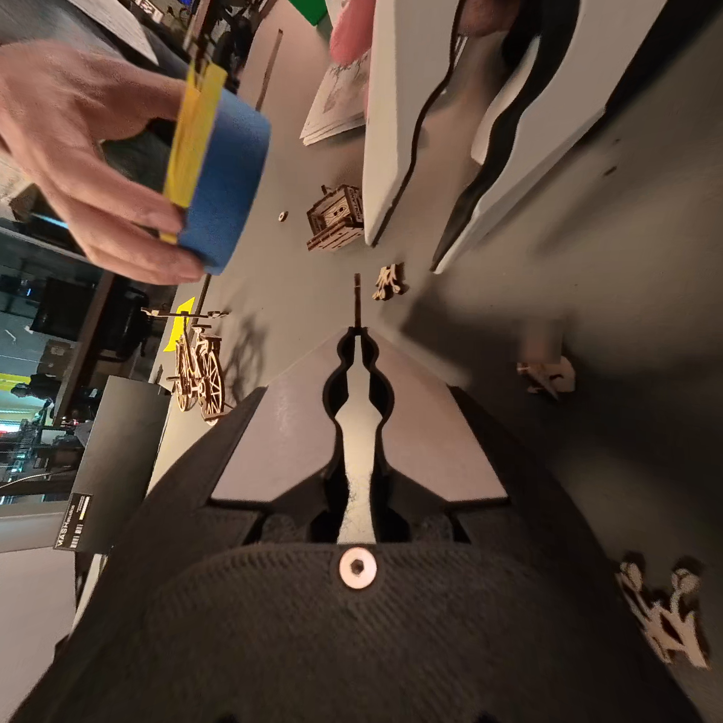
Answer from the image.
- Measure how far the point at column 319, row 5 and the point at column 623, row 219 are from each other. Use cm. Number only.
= 43.2
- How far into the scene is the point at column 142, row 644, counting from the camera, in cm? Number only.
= 4.2
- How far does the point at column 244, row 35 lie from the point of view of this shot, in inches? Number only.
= 140.1
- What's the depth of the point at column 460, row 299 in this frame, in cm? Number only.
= 13.5
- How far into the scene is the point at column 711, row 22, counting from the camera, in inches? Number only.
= 3.8
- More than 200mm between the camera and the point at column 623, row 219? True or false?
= False
